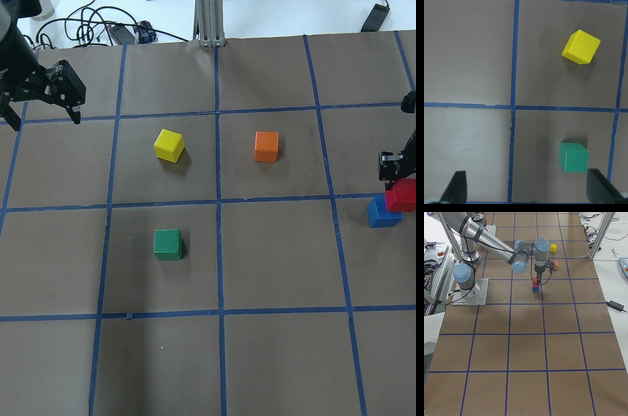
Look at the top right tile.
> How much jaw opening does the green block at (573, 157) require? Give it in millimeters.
66
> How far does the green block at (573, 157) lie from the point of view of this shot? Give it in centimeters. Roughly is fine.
42
